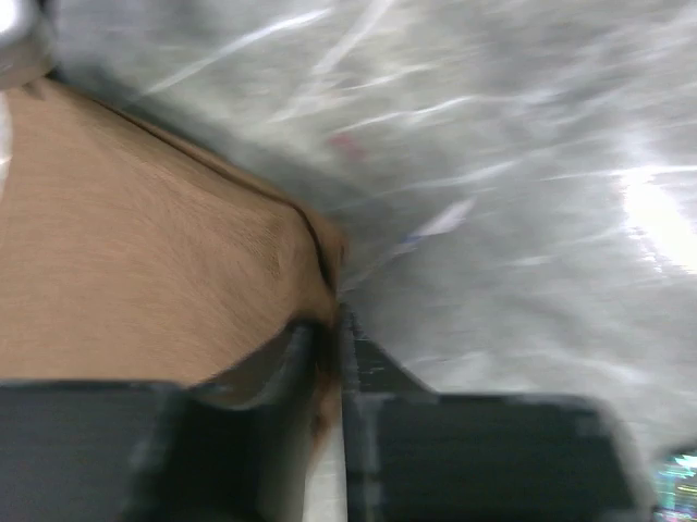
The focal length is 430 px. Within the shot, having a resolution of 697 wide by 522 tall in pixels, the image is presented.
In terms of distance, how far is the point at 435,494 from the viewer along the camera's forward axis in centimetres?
3.6

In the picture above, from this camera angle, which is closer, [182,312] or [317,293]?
[317,293]

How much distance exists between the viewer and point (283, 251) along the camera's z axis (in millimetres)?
180

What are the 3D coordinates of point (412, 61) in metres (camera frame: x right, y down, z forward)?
(0.025, -0.078, 0.164)

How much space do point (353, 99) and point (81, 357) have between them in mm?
207

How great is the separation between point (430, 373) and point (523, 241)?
6.3 cm

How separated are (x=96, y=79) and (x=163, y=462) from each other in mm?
236

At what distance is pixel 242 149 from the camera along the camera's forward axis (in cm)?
19.1

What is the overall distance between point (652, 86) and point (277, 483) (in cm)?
16.5

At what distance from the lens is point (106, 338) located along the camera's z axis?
0.759ft

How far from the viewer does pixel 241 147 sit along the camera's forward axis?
19.1cm

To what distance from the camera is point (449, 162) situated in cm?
16.3

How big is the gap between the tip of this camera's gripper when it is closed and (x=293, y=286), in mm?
35

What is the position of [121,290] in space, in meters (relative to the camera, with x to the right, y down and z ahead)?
(-0.118, 0.014, 0.222)

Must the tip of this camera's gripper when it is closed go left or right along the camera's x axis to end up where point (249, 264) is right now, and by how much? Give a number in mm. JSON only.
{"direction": "left", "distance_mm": 37}

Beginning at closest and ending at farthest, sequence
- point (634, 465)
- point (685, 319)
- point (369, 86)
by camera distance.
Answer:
point (634, 465) < point (685, 319) < point (369, 86)

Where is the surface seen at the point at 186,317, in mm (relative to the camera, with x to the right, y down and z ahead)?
(-79, 26, 210)

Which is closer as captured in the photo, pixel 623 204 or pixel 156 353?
pixel 623 204

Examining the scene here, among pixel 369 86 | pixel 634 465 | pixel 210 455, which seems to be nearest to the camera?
pixel 634 465

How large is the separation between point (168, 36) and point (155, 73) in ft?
0.060

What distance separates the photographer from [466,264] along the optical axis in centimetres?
16.4

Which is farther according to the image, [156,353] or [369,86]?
[156,353]

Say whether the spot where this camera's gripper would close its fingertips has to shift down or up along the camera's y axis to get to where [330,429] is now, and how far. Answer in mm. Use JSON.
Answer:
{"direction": "down", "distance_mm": 54}

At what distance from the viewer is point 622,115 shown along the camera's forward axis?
142mm

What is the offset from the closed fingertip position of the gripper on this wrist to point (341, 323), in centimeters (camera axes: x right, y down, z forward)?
(0.4, 0.7, 2.4)

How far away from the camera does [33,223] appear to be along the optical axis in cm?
23.5

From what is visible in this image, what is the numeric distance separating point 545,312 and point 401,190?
0.233 feet
